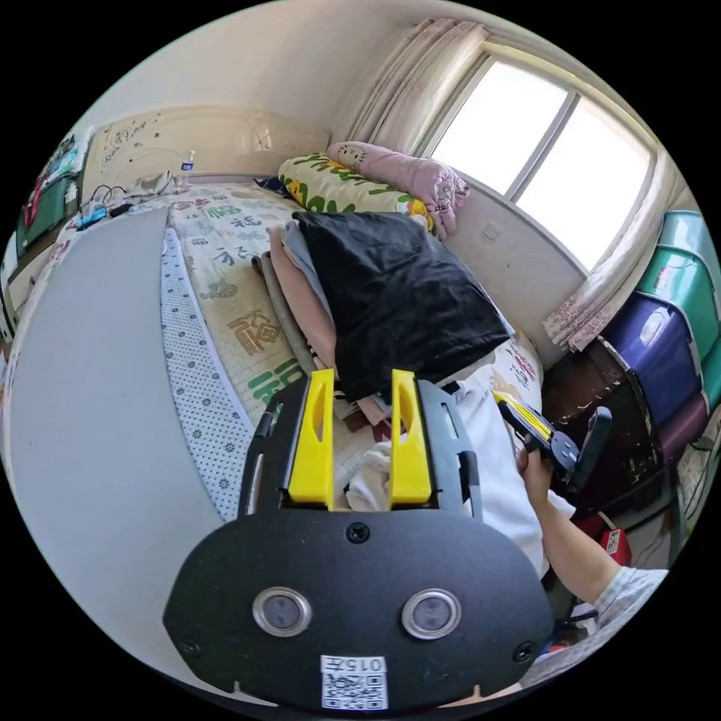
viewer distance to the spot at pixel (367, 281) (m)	0.32
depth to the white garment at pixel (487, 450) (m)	0.22
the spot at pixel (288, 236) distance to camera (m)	0.35
